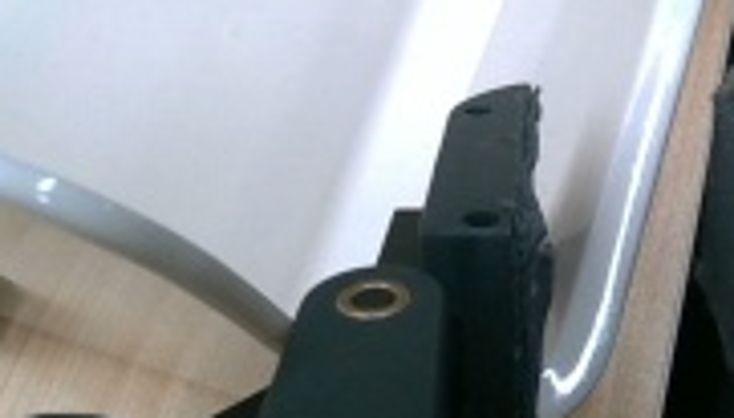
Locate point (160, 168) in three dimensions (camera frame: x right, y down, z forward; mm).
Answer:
(-38, -8, 180)

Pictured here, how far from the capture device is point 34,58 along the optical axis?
0.635 ft

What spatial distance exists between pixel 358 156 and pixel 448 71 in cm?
2.5

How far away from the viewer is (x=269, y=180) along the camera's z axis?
17.5 centimetres

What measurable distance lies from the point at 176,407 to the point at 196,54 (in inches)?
2.82

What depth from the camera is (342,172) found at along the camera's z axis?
0.173 metres

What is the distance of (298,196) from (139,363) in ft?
0.130

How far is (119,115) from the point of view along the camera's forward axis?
18.6 cm

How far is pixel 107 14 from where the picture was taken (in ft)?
0.641

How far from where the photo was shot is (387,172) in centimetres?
17.1

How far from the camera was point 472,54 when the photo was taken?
17.8cm

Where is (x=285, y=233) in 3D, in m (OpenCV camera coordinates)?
(-0.014, 0.004, 0.171)

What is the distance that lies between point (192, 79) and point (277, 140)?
0.023m

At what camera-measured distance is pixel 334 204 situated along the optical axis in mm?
171

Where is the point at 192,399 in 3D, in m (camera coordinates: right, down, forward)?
(-0.028, 0.031, 0.156)

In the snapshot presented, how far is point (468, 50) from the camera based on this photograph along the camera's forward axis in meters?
0.178
